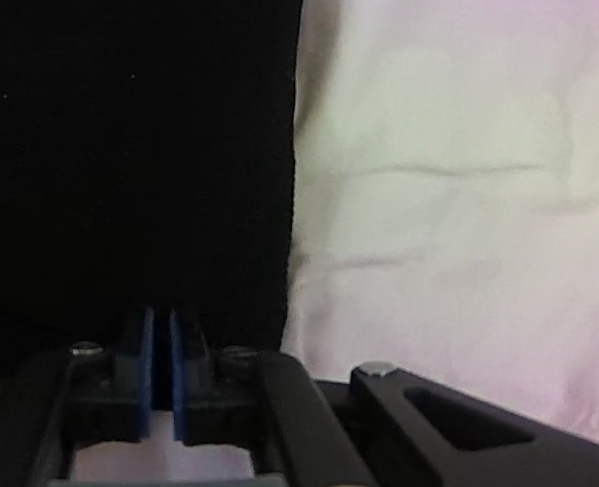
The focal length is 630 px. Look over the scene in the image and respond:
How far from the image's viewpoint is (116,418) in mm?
89

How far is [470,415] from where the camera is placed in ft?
0.270

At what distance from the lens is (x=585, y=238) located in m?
0.175

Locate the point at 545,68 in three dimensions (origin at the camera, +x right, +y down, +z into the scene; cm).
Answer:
(8.1, -5.3, 18.8)

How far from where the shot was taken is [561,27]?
195 mm

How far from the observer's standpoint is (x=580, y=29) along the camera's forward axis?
0.197 m

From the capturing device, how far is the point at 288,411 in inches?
3.19

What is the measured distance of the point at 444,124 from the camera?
0.177 metres

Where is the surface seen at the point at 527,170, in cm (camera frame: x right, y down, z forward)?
(6.8, -1.9, 17.8)

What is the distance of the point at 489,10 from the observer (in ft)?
0.625

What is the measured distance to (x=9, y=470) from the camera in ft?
0.197
